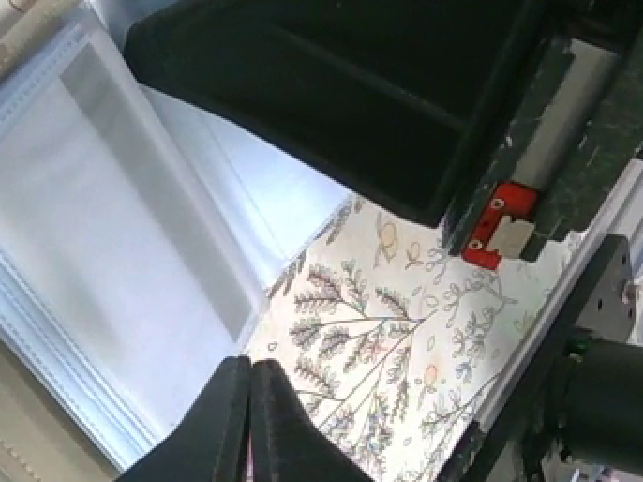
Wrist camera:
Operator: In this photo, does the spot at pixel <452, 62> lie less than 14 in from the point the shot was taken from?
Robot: yes
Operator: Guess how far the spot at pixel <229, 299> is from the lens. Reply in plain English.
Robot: From where the picture was taken, the spot at pixel <229, 299> is about 8.5 in away.
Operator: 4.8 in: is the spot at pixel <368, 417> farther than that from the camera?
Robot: yes
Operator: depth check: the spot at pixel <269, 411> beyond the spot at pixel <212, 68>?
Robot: no
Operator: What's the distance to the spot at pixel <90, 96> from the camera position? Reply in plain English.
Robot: The camera is separated from the spot at pixel <90, 96> by 6.8 in.
